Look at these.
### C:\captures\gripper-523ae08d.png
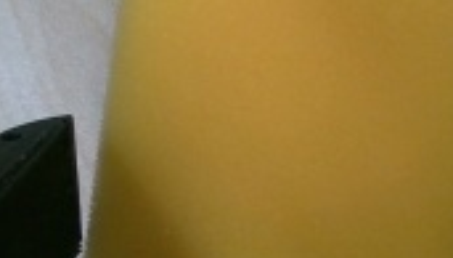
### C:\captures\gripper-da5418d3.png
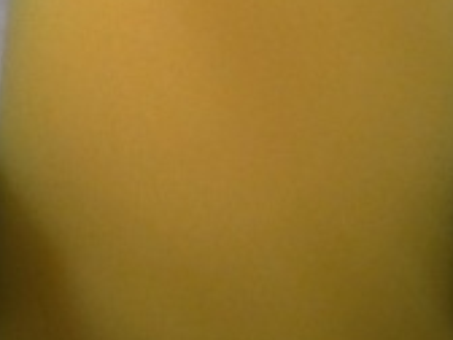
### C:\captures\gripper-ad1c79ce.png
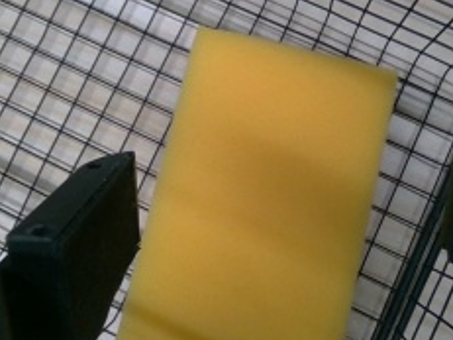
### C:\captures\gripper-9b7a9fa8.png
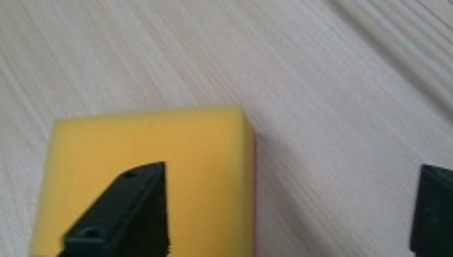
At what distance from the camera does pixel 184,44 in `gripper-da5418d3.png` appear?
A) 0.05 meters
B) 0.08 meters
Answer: B)
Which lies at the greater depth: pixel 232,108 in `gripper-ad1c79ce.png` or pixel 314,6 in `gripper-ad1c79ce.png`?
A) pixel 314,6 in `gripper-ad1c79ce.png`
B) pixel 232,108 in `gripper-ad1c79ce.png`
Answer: A)
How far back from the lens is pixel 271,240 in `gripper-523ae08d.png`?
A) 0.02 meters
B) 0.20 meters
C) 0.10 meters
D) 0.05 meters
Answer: C)
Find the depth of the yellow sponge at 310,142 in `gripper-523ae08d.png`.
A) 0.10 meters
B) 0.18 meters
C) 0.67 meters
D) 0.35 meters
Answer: A)
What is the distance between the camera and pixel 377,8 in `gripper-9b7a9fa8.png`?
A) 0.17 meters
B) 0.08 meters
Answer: A)
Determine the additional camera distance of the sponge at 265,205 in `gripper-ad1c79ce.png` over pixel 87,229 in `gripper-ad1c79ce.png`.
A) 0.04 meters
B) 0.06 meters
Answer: B)
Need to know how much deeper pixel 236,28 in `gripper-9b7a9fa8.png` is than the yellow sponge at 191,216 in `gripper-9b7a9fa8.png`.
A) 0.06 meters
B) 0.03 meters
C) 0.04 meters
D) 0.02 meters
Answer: A)
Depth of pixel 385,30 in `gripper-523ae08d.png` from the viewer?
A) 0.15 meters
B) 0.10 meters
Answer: B)
